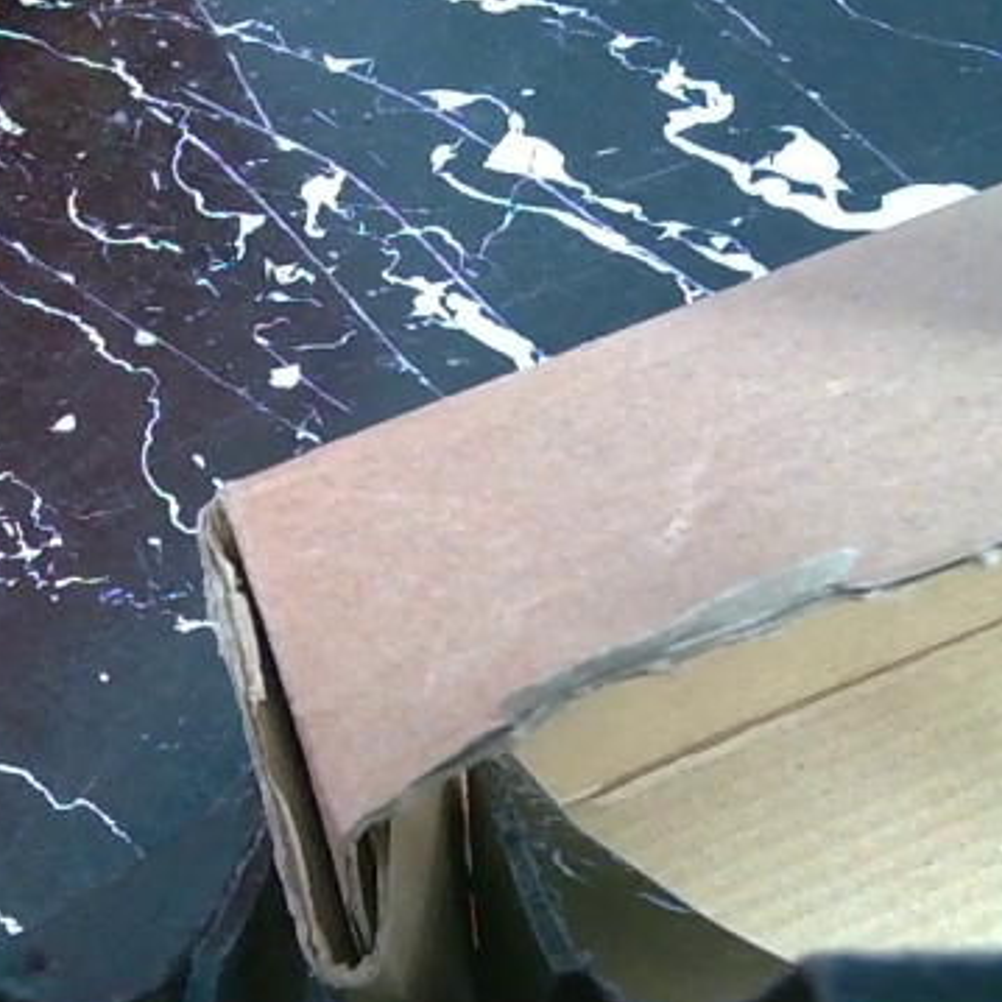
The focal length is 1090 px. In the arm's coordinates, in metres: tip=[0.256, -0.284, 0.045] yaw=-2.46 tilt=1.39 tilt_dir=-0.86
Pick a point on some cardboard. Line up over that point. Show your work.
Cardboard: pixel (989, 425)
Going straight down, the gripper lands at: (392, 770)
Offset right in the image ≈ 0.057 m
Offset up in the image ≈ -0.001 m
Image right, in the arm's axes = (cos(yaw), sin(yaw)) = (cos(-2.46), sin(-2.46)) = (-0.777, -0.630)
Image up, in the arm's axes = (-sin(yaw), cos(yaw)) = (0.630, -0.777)
Move = offset right * image right + offset up * image up = 0.057 * (-0.777, -0.630) + (-0.001) * (0.630, -0.777) = (-0.045, -0.035) m
New position = tip + move = (0.256, -0.284) + (-0.045, -0.035) = (0.211, -0.319) m
Distance to move = sqrt((-0.045)^2 + (-0.035)^2) = 0.057 m
Already lined up (within 0.02 m)? 0.057 >= 0.02, so no
